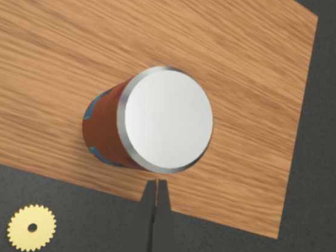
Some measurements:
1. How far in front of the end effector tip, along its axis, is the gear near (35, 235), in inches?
Approximately 3.0 inches
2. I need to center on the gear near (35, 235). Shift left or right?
Left
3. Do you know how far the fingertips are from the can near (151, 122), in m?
Approximately 0.086 meters
